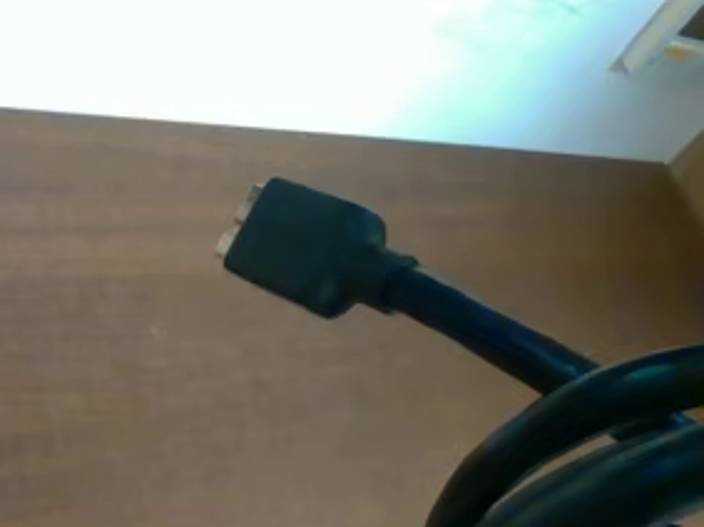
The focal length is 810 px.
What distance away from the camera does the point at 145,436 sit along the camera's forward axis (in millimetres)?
519

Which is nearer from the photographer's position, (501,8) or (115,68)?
(115,68)

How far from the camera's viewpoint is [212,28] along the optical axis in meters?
0.63

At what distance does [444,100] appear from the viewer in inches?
30.58

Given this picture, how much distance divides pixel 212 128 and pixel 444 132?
0.24m

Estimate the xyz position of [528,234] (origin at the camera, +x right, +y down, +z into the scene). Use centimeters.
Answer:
(18.0, -2.9, 80.9)

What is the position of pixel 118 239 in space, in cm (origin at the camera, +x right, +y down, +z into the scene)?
(-16.2, -1.5, 60.0)

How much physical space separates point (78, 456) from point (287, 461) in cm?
12.9

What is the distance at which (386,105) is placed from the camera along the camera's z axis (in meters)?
0.76

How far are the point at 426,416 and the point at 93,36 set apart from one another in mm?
362

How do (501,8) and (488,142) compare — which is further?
(488,142)

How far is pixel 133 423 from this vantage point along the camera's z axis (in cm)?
52.1

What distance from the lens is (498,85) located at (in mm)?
784

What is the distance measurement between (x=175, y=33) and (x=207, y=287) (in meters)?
0.19

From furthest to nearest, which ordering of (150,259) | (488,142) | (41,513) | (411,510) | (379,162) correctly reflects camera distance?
(488,142), (379,162), (150,259), (411,510), (41,513)

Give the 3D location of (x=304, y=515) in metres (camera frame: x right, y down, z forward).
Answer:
(-0.030, 0.165, 0.528)

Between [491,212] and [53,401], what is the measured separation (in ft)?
1.49

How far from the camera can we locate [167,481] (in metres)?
0.51

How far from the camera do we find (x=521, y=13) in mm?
711

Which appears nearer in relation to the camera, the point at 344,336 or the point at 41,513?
the point at 41,513

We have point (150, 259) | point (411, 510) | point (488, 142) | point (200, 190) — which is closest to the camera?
point (411, 510)

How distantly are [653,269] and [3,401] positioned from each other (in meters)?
0.66

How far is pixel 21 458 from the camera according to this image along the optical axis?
0.48 meters
